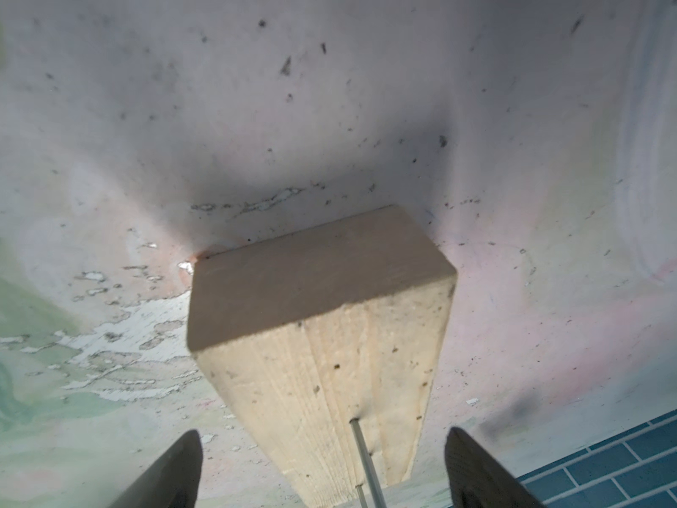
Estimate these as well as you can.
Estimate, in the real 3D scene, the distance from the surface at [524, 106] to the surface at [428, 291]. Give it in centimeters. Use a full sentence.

The 3D distance between the surface at [524, 106] and the surface at [428, 291] comes to 7.4 centimeters.

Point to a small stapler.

I don't see any small stapler in this image.

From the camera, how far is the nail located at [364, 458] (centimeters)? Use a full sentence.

The nail located at [364, 458] is at a depth of 12.4 centimeters.

